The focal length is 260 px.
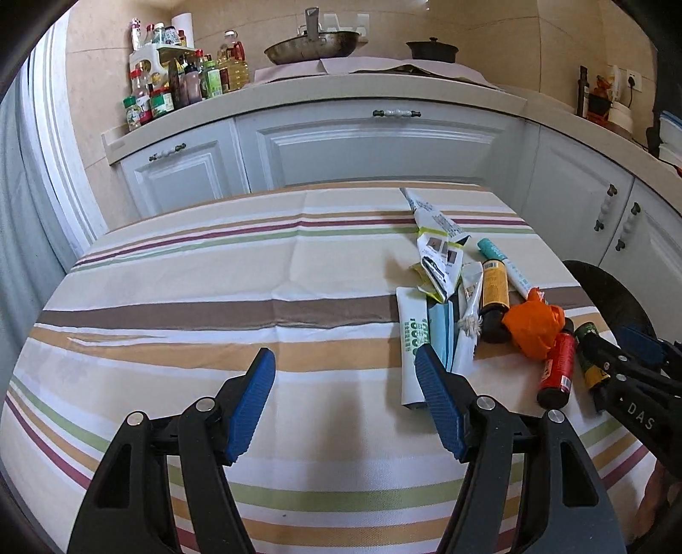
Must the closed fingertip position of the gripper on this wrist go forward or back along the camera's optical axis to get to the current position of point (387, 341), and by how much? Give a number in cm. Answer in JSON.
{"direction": "forward", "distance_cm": 3.7}

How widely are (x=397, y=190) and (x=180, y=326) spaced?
12.22 inches

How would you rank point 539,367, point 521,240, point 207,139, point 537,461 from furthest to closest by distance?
point 207,139, point 521,240, point 539,367, point 537,461

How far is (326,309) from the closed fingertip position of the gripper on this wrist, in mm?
65

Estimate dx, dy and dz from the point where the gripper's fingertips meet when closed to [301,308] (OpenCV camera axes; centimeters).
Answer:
(-3.2, -1.8, 6.2)

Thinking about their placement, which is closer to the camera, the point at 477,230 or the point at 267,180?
the point at 477,230

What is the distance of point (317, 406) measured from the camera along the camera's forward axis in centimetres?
13.7

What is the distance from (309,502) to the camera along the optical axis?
0.317ft

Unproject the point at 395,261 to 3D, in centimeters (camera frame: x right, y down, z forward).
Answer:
(4.5, -2.2, 22.8)

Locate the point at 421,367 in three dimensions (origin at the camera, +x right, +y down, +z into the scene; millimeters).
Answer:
(33, 35, 106)

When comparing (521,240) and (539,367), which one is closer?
(539,367)

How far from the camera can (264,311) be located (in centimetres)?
19.2

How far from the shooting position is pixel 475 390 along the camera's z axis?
136 mm

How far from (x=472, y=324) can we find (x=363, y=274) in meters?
0.098

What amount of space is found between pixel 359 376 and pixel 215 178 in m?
0.643

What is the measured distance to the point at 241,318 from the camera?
18.8 cm

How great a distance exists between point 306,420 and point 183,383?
0.091 meters

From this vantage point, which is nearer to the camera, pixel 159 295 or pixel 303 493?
pixel 303 493

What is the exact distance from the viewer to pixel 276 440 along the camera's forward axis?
0.122 metres

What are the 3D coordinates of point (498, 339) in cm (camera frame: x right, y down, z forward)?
(10.4, 3.6, 15.4)

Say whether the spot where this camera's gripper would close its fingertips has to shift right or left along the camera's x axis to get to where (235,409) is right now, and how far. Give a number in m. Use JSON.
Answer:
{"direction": "left", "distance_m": 0.035}

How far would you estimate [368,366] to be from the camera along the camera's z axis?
0.155 meters

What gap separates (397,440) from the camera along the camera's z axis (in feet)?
0.395

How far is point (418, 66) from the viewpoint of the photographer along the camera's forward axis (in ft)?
1.487

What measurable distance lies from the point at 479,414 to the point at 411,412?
70 millimetres

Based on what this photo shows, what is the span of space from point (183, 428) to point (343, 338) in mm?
122

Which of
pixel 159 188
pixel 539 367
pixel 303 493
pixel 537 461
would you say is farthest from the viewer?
pixel 159 188
